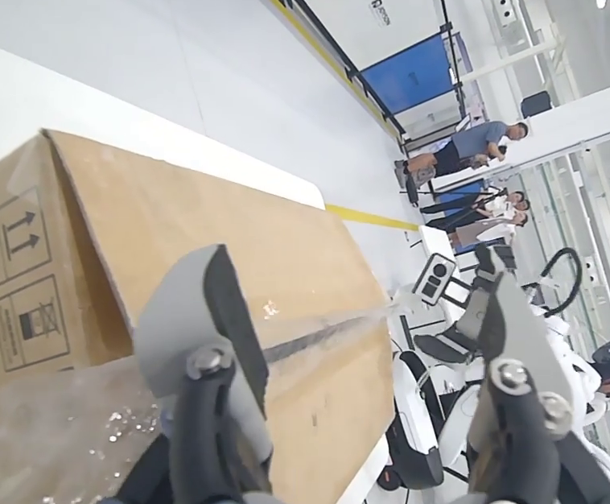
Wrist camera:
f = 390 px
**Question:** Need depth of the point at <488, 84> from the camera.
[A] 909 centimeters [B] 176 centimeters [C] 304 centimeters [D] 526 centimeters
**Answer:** [D] 526 centimeters

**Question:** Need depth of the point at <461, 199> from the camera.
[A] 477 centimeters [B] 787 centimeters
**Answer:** [A] 477 centimeters

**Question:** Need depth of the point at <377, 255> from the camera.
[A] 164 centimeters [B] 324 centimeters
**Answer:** [B] 324 centimeters

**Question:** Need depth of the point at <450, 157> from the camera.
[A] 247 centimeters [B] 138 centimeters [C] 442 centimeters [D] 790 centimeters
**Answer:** [C] 442 centimeters

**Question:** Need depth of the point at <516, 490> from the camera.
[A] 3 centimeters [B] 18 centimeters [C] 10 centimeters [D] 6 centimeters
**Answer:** [D] 6 centimeters

